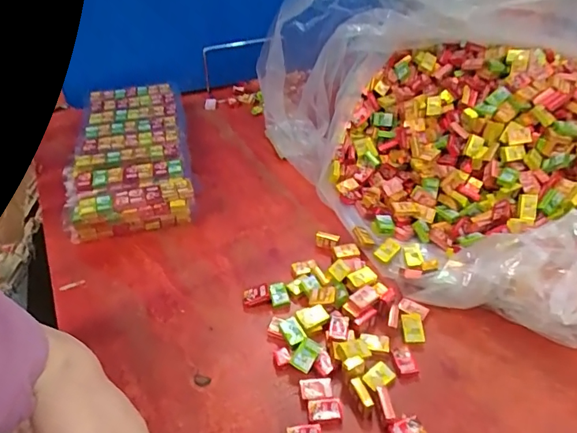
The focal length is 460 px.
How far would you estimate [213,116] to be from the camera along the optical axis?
0.74 m

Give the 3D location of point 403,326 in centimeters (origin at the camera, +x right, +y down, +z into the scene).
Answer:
(10.2, 9.8, 40.8)

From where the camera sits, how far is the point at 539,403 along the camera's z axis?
36.3cm

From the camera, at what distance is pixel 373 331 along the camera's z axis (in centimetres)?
40.9

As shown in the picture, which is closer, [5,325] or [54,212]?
[5,325]

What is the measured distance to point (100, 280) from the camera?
0.46 m

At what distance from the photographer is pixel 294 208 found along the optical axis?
1.847ft

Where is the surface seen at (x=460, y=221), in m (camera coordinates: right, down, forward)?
(0.188, 0.006, 0.501)

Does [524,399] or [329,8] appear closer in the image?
[524,399]

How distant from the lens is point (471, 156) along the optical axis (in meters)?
0.54

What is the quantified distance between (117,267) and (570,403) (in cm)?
42.7

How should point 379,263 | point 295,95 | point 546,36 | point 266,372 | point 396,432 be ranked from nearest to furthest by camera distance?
1. point 396,432
2. point 266,372
3. point 379,263
4. point 546,36
5. point 295,95

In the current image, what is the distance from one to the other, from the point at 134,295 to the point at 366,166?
1.023 ft

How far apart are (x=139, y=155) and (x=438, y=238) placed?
36.6 centimetres

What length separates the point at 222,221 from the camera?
1.761 feet

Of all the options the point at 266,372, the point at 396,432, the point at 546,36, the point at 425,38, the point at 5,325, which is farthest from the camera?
the point at 546,36

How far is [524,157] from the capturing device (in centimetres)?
52.7

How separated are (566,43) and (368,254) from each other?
515 millimetres

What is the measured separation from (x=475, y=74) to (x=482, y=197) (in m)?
0.18

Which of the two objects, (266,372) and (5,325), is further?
(266,372)

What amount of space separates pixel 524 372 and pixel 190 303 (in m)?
0.30

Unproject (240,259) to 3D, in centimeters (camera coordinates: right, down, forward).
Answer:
(-5.1, 4.6, 48.8)

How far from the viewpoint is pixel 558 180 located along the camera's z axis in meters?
0.51
